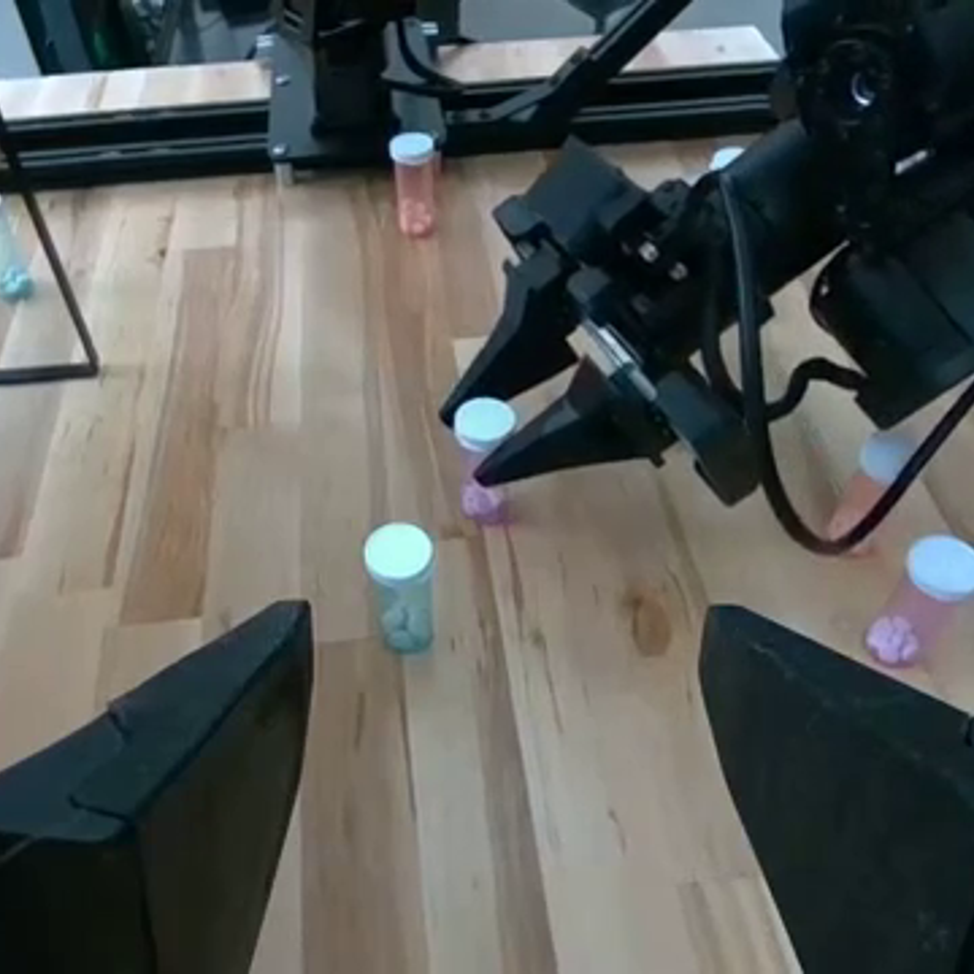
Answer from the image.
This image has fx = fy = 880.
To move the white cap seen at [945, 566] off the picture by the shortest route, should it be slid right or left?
Right.
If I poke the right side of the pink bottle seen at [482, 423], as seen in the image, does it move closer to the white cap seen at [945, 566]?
No.
